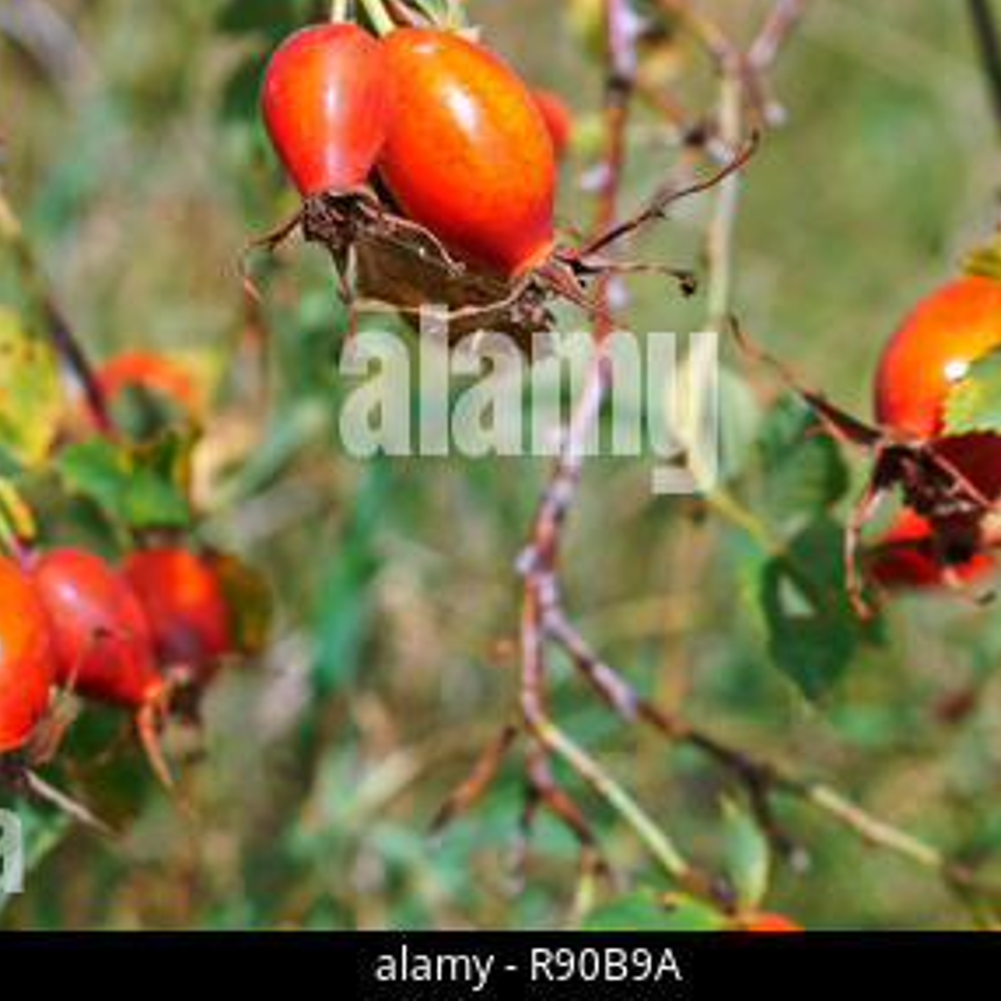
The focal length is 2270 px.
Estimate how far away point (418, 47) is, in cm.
18.7
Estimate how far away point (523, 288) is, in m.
0.191
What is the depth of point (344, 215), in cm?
18.6
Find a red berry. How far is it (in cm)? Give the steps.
Location: (470, 152)
Edge pixels: (418, 29), (519, 271)
Size in the image = √((519 − 418)² + (271 − 29)²) = 262 px
Physical size ≈ 2.1 cm
Distance from the camera = focal length × physical size ÷ size in the image = 2270 × 2.1 ÷ 262 = 18.2 cm
